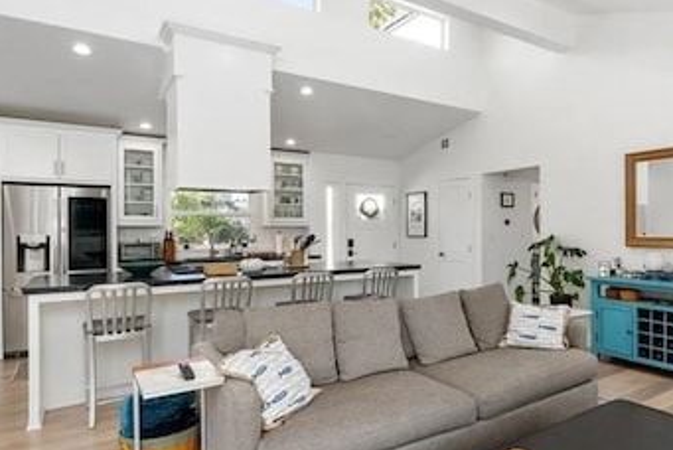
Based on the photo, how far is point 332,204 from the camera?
7.59 m

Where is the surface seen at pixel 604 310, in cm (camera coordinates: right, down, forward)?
(252, 81, 420)

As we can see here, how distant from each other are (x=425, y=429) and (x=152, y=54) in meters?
3.81

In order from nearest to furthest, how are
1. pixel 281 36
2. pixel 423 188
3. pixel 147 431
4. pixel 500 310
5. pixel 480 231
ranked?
pixel 147 431, pixel 500 310, pixel 281 36, pixel 480 231, pixel 423 188

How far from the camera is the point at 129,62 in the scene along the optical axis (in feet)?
15.4

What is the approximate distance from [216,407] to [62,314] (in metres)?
2.08

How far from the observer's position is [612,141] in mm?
4603

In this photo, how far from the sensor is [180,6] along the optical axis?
4584mm

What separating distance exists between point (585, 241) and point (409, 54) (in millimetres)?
2947

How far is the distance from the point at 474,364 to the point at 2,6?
13.2 feet

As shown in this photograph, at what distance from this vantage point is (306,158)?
291 inches

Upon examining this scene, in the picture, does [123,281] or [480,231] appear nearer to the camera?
[123,281]

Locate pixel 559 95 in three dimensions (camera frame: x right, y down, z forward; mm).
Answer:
(2549, -1472, 5209)

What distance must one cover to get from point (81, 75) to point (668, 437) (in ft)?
17.1

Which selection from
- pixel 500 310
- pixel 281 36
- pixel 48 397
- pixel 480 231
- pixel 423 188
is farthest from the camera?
pixel 423 188

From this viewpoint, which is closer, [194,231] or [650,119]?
[650,119]

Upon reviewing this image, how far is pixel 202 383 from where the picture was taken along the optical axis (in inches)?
86.8

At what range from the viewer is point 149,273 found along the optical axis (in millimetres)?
4788

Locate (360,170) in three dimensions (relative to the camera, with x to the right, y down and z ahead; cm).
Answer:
(45, -84, 771)

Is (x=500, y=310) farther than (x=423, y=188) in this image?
No

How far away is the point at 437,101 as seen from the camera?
235 inches

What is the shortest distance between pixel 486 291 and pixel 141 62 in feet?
11.5

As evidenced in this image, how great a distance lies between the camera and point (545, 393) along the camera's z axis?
2.72 meters
